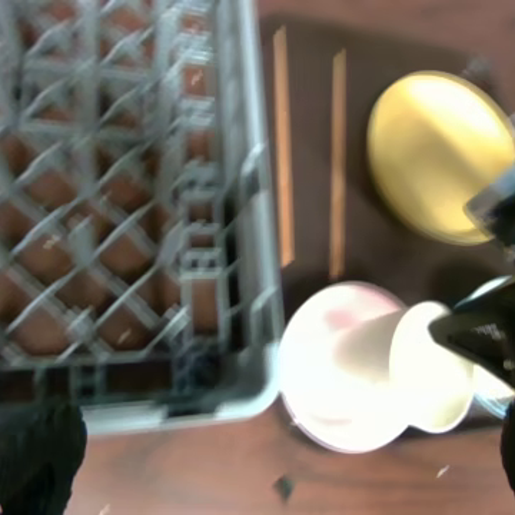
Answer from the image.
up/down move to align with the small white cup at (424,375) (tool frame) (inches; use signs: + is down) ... 4.5
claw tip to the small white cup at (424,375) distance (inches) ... 8.1
